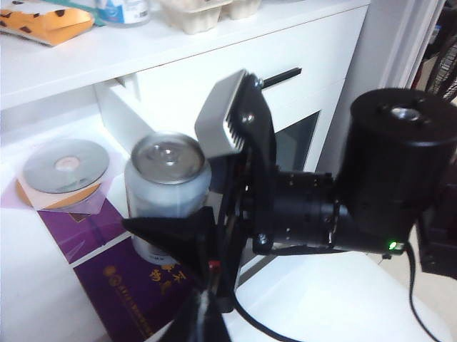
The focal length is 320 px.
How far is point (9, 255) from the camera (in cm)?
39.9
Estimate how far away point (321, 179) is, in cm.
23.4
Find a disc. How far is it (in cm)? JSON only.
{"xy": [66, 167], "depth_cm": 49.7}
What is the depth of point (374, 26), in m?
0.80
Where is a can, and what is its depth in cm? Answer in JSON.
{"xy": [123, 13], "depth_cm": 50.1}
